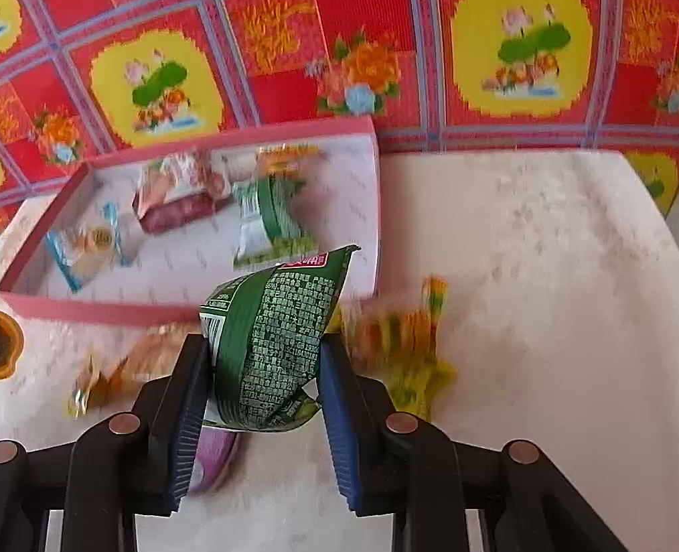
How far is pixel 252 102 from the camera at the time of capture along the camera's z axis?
297 millimetres

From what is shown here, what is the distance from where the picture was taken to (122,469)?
2.50 inches

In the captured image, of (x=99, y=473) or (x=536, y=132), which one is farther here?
(x=536, y=132)

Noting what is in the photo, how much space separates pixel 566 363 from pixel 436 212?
0.133 metres

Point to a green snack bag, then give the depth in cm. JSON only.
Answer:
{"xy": [272, 346], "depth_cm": 11.3}

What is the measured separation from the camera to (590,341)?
191 mm

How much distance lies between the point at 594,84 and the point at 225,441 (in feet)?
1.142

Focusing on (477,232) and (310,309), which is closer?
(310,309)

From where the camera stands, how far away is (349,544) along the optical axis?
5.98 inches

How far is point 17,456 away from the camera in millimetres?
56

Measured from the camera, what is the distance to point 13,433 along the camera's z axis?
7.49 inches

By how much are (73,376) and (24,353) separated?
0.061m

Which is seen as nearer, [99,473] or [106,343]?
[99,473]

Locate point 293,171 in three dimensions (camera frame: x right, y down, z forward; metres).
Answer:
(-0.032, -0.074, 0.283)

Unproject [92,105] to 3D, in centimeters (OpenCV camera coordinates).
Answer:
(-21.5, -15.0, 29.3)

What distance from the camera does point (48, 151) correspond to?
329 millimetres

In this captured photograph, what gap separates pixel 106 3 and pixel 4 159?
247mm

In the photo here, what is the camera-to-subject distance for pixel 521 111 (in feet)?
0.935
